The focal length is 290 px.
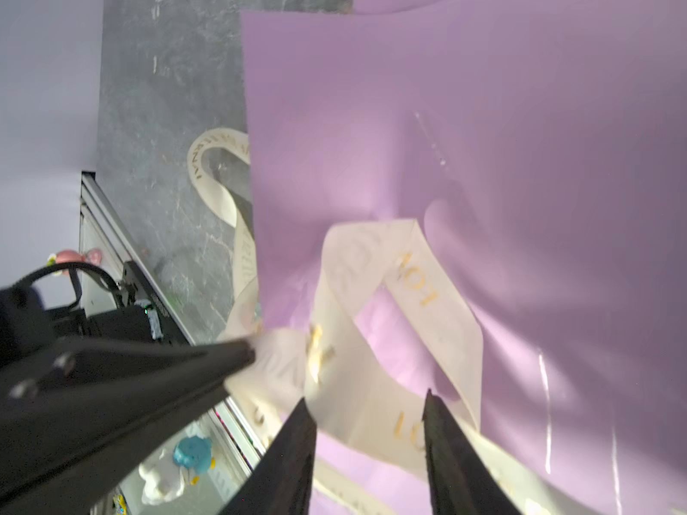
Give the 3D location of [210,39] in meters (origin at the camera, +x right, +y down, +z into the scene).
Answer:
(-0.120, -0.187, 0.270)

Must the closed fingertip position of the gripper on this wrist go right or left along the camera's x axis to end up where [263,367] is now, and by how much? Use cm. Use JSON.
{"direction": "left", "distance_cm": 3.8}

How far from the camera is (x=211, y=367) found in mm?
114

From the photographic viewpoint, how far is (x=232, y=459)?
1.139ft

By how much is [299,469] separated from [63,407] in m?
0.069

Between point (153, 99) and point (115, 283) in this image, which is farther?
point (115, 283)

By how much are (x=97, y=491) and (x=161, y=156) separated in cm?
34.8

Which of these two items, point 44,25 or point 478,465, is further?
point 44,25

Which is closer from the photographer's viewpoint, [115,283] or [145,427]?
[145,427]

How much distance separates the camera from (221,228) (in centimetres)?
30.0

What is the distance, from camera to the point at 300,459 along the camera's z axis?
0.260 feet

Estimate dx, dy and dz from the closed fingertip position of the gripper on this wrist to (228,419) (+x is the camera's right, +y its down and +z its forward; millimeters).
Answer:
(-136, 124, 252)

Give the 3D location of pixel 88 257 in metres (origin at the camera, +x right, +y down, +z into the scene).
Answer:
(-0.447, -0.002, 0.556)

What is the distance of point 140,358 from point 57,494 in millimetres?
47

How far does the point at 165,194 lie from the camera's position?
36.5 cm

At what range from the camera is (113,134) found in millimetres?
440

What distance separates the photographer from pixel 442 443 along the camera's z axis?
0.071 m

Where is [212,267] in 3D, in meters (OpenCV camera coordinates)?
(-0.136, 0.009, 0.320)

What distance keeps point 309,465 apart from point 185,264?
0.323m

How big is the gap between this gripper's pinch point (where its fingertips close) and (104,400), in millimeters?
80

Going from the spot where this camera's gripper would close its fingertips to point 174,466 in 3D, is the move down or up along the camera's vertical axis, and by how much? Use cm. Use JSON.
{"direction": "down", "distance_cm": 16.2}

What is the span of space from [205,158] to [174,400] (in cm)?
24.9

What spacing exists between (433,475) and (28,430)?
0.354 ft

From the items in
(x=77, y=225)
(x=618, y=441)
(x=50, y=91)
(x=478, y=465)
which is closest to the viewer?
(x=478, y=465)

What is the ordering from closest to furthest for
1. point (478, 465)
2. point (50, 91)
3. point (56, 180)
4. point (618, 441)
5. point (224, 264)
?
point (478, 465) < point (618, 441) < point (224, 264) < point (50, 91) < point (56, 180)

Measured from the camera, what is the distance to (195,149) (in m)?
0.309

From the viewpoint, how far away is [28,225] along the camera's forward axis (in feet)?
1.774
